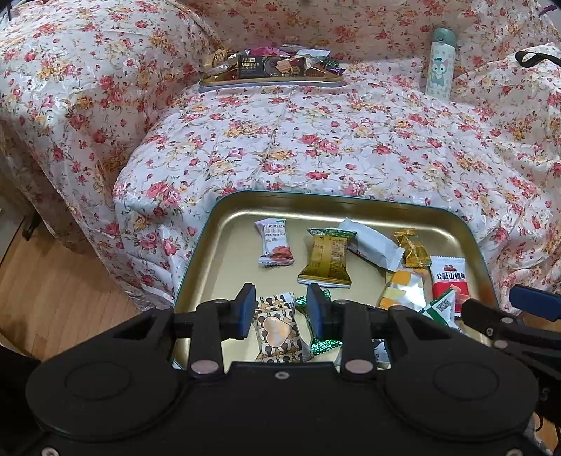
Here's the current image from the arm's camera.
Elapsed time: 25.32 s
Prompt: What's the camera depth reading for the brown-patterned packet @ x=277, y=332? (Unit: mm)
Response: 210

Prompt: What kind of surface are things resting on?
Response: They are resting on a surface covered with a white cloth with a red and yellow flower pattern.

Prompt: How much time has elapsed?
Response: 25.32 seconds

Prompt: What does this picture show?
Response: A black gripper is held over a tray of small wrapped packets, with another tray of items and a bottle farther back on a floral cloth.

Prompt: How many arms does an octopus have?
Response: An octopus has eight arms.

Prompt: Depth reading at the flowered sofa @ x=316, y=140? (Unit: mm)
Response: 374

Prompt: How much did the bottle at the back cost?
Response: The photo can't tell me what the bottle cost.

